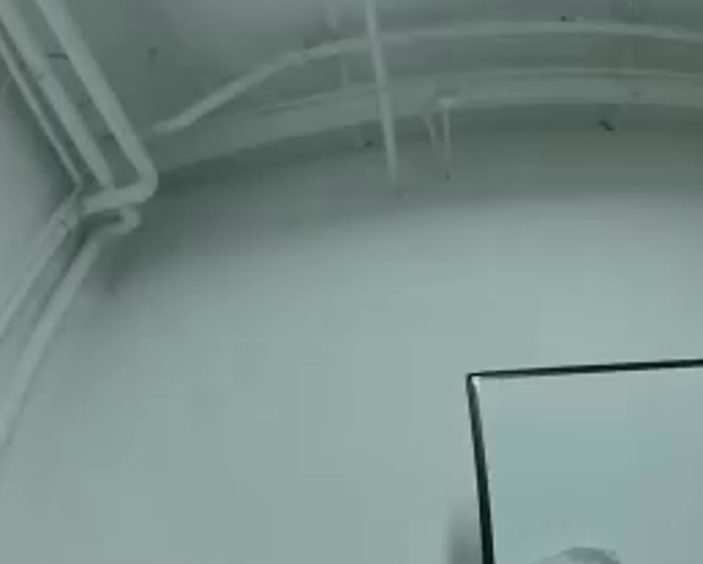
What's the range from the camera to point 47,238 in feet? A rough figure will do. 5 feet
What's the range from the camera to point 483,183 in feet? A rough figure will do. 7 feet
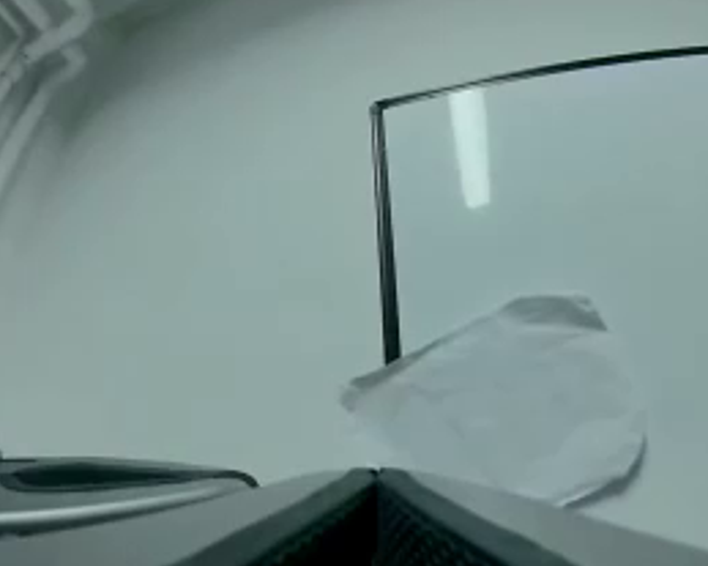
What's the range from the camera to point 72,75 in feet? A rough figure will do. 5 feet
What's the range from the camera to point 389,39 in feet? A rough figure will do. 4 feet
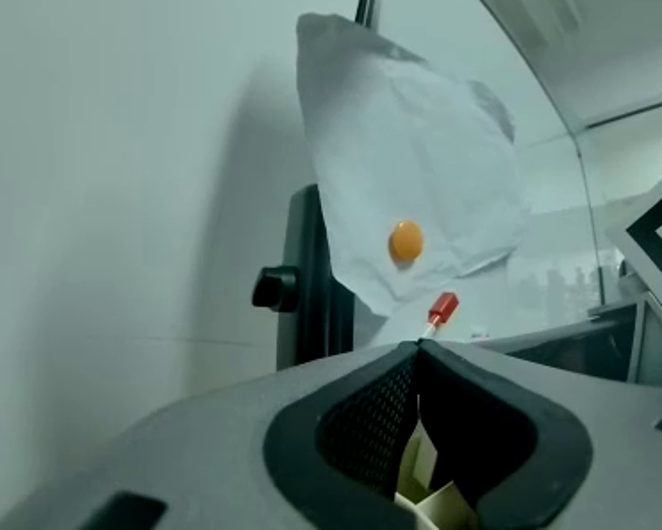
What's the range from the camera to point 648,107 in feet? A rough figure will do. 3 feet
